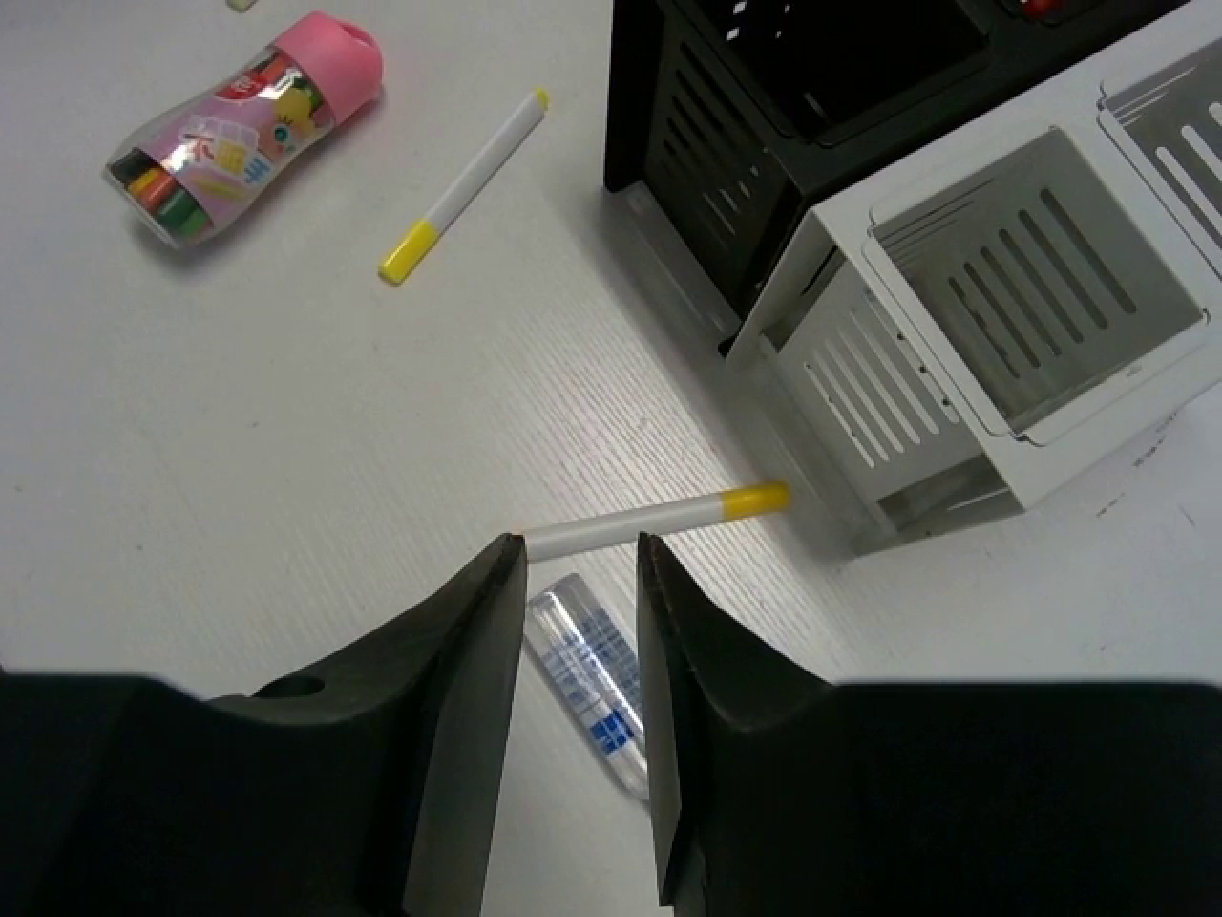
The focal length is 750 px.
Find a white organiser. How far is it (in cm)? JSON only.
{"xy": [986, 314], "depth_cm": 30.2}
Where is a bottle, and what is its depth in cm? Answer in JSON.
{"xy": [205, 157], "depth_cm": 31.7}
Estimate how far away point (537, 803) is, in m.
0.302
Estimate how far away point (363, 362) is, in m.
0.342
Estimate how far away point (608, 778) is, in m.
0.306
